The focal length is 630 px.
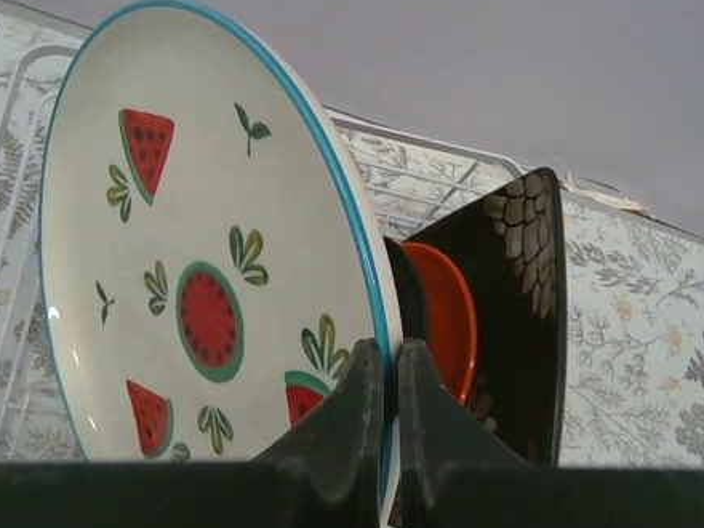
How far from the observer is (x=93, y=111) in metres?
0.228

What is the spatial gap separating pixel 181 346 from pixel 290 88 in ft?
0.367

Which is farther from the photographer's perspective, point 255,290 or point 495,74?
point 495,74

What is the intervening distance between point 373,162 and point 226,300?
1.103 ft

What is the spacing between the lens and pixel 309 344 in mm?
173

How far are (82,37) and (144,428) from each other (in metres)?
0.348

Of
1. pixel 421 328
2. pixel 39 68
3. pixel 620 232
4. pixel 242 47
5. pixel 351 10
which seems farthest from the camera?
pixel 620 232

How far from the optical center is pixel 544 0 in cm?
39.0

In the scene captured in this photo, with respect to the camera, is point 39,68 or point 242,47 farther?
point 39,68

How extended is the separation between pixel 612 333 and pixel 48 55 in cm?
49.8

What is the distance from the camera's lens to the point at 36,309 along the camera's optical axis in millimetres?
421

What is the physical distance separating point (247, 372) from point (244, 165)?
2.49 inches

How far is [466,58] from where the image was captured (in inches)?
18.05

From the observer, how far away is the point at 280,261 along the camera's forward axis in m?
0.177

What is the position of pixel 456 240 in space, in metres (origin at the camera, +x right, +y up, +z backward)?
(0.066, 0.015, -0.393)

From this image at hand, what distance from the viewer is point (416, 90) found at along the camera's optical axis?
0.501 m

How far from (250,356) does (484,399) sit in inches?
7.60

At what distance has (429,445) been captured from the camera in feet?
0.275

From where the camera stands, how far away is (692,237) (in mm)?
599

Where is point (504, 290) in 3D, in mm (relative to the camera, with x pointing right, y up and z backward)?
(87, -15, -352)

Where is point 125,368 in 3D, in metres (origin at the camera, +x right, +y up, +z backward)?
(-0.089, -0.041, -0.254)

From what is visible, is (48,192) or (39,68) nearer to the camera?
(48,192)

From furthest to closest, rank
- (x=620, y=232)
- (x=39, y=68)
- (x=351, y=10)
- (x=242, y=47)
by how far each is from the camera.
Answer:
(x=620, y=232)
(x=39, y=68)
(x=351, y=10)
(x=242, y=47)
